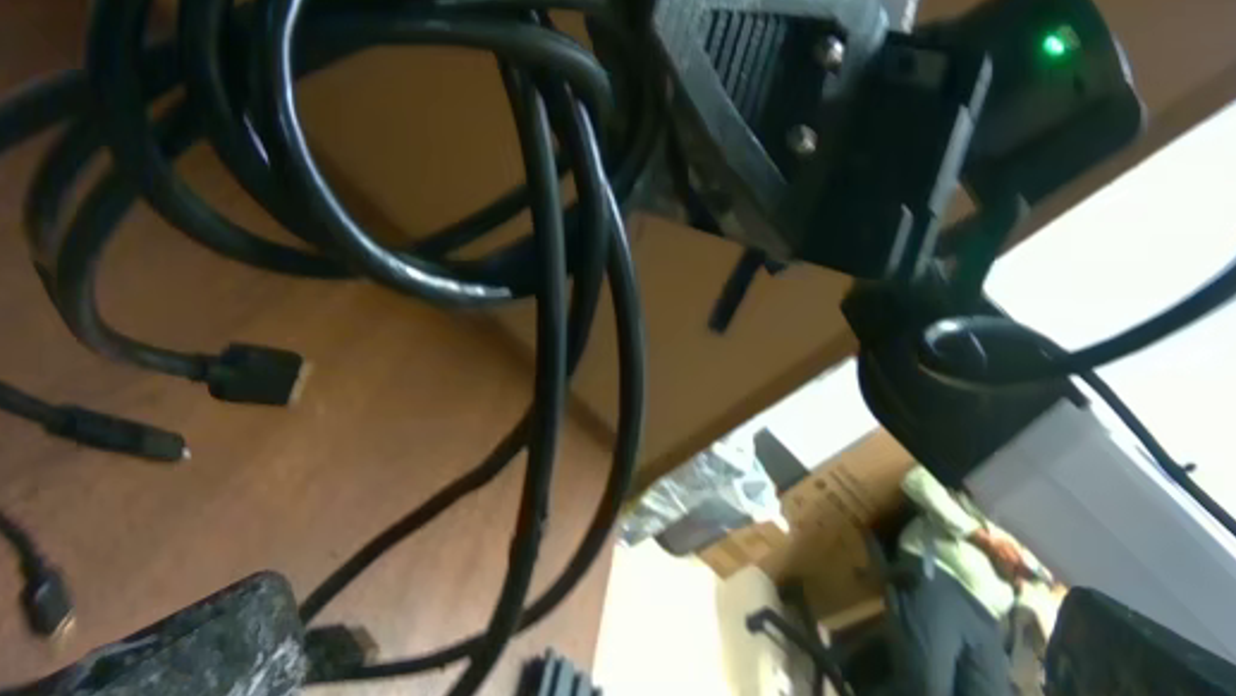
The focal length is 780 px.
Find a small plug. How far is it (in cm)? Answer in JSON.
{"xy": [44, 599], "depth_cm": 36.9}
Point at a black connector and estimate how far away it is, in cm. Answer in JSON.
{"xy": [106, 431], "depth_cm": 43.9}
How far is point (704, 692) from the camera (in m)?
2.260
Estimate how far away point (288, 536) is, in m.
0.493
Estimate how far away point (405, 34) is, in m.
0.113
